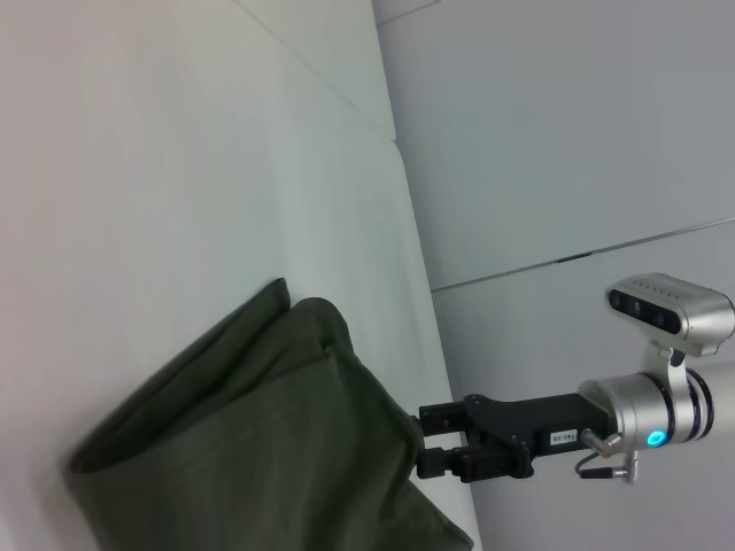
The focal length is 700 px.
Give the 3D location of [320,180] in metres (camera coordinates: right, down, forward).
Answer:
(-0.035, -0.090, 0.636)

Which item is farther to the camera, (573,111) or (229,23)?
(573,111)

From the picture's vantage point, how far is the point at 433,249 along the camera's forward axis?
93.7 cm

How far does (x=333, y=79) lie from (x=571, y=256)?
0.365 metres

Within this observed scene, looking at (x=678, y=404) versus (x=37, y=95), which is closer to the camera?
(x=37, y=95)

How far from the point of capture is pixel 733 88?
812mm

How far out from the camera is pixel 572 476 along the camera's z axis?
850 millimetres

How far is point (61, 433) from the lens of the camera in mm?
288

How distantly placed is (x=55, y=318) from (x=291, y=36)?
0.435m

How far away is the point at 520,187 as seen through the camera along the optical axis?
0.898m

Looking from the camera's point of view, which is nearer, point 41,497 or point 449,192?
point 41,497

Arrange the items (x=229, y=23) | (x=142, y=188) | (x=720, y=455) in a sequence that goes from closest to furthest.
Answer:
1. (x=142, y=188)
2. (x=229, y=23)
3. (x=720, y=455)

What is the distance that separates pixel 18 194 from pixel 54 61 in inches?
3.16

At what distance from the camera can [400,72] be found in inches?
38.36

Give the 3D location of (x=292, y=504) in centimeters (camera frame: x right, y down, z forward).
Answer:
(-4.0, 13.4, 41.8)

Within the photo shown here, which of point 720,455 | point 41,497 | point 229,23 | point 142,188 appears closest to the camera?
point 41,497

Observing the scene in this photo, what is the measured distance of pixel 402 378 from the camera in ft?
2.365

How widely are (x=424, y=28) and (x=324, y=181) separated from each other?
0.427m

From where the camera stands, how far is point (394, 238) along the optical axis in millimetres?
817

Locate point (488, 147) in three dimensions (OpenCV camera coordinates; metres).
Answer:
(0.169, -0.174, 0.918)

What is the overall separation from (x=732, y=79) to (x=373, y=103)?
415 millimetres

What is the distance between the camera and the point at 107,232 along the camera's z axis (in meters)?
0.345
